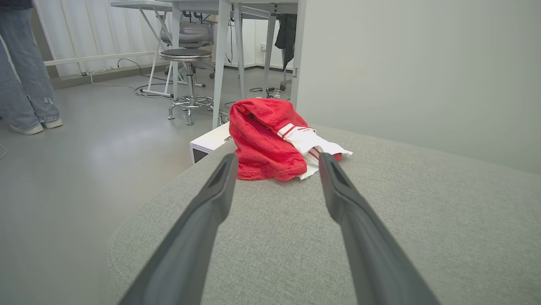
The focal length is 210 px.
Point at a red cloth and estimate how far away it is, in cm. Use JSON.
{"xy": [271, 159], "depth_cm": 34.0}
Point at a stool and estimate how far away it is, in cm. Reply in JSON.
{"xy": [183, 55], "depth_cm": 122.3}
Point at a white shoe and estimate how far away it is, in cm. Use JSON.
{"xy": [57, 123], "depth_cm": 135.0}
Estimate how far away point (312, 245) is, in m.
0.25
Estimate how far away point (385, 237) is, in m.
0.06
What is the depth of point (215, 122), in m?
1.29
